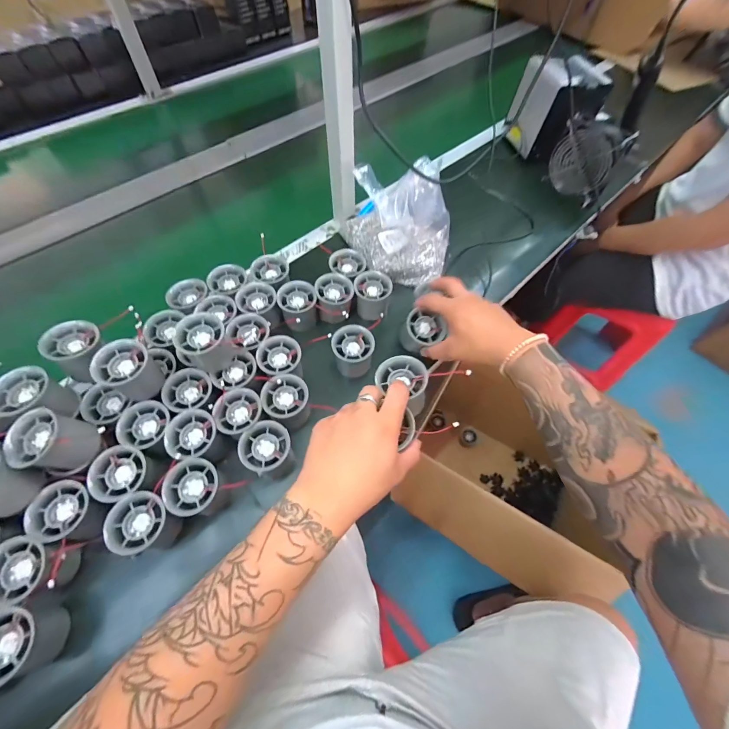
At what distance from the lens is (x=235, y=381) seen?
0.435 metres

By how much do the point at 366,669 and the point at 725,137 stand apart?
1.336m

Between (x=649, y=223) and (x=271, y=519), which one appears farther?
(x=649, y=223)

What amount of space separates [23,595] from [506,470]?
1140 millimetres

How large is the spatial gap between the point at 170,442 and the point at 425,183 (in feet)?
1.643

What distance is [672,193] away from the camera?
84.8 cm

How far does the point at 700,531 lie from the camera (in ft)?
0.879

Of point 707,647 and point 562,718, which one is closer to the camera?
point 707,647

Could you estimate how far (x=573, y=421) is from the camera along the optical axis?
0.341 metres

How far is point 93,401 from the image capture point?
0.413 meters

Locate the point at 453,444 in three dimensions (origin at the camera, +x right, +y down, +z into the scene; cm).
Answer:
(30.3, 27.2, 117.3)

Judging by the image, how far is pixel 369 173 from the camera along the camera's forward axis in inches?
21.02

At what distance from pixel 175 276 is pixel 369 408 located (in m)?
1.076

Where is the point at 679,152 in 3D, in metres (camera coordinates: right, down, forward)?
(0.890, -0.597, 0.972)

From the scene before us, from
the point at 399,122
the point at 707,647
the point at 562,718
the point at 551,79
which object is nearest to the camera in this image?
the point at 707,647

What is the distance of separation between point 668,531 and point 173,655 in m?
0.376

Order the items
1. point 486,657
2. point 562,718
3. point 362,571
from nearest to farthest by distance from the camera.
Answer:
point 562,718 < point 486,657 < point 362,571

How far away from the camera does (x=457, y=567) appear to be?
0.999 m

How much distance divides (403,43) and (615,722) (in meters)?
2.012

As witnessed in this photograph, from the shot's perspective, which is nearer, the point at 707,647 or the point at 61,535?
the point at 707,647

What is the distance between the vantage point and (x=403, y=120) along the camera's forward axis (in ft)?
6.331

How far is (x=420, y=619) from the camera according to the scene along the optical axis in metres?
0.972

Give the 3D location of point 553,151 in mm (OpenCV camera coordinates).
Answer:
(385, -433, 701)
